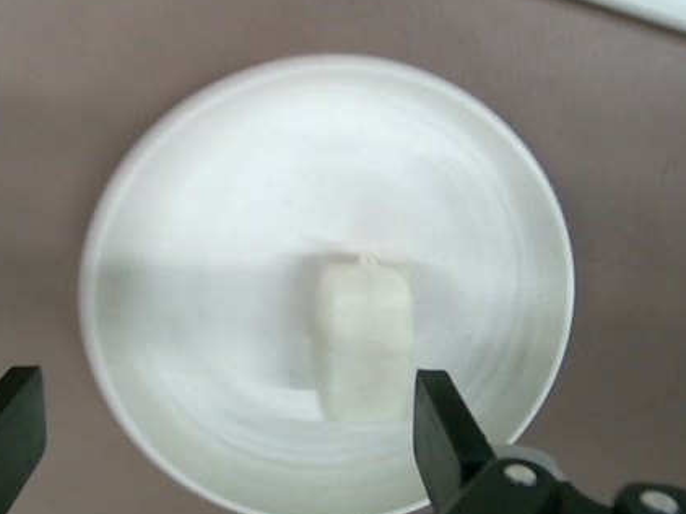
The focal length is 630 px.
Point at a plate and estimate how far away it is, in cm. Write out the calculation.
Position in the image: (217, 243)
Edges: (127, 432), (522, 145)
Apparent size = √((522 - 127)² + (432 - 145)²) = 488 px
Actual size ≈ 19.3 cm
Distance from the camera = focal length · actual size / apparent size = 630 · 19.3 / 488 = 24.9 cm
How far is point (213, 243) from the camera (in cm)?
26.6
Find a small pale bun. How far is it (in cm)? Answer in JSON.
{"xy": [361, 337], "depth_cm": 25.4}
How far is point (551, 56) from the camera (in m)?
0.26
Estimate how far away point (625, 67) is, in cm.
26.1
